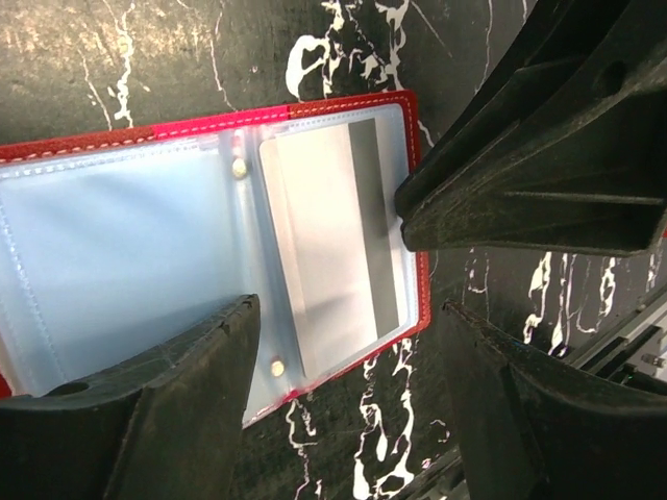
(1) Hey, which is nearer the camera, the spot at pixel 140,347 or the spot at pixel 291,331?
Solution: spot at pixel 140,347
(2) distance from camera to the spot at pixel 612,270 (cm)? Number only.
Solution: 34.1
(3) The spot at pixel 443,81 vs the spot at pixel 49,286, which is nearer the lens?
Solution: spot at pixel 49,286
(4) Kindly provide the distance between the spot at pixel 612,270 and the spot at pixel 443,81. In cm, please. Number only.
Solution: 24.6
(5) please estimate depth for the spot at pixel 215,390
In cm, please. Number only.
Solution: 10.1
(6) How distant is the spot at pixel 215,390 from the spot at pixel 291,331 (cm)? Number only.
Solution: 5.9
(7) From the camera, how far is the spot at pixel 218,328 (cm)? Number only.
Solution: 11.2
